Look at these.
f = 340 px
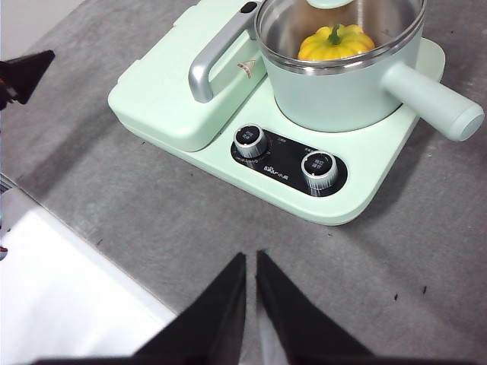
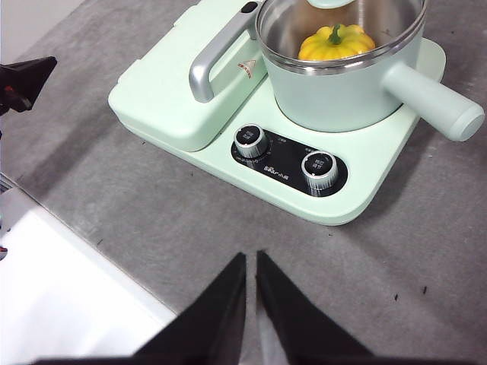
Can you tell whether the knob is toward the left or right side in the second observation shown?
right
